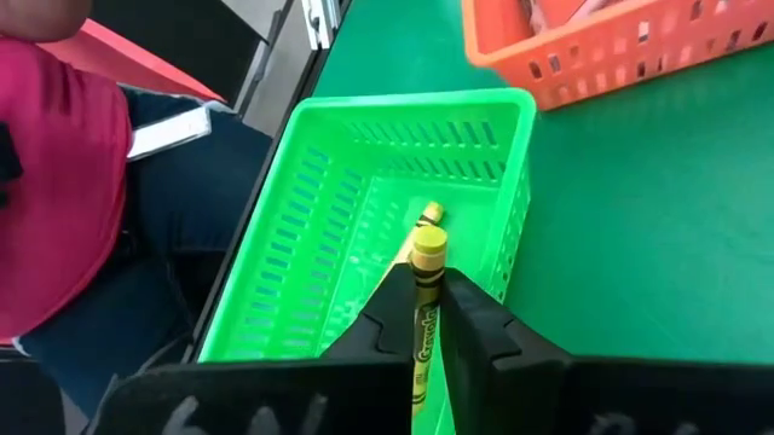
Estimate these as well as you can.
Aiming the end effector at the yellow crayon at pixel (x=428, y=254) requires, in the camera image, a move up.
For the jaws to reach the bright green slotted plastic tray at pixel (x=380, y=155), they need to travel 1.6 cm to the left, 1.6 cm up and 10.2 cm forward.
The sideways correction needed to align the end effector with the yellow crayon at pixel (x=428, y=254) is 0.1 cm to the left.
